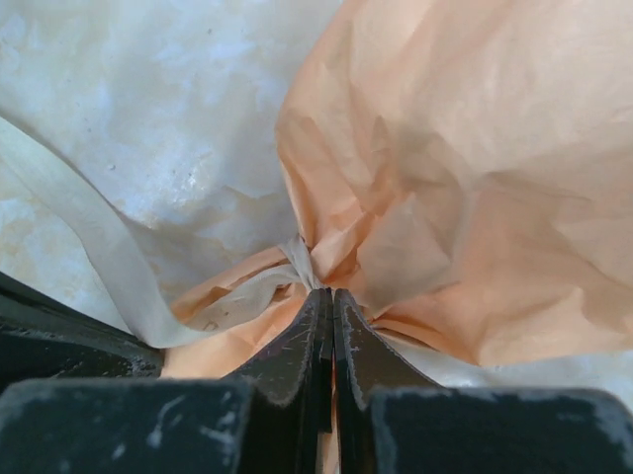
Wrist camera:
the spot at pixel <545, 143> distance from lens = 94 mm.
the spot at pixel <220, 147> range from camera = 216 mm.
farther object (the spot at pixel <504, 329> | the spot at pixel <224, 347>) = The spot at pixel <224, 347>.
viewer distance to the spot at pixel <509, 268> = 140 mm.
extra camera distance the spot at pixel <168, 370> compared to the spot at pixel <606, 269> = 83 mm.
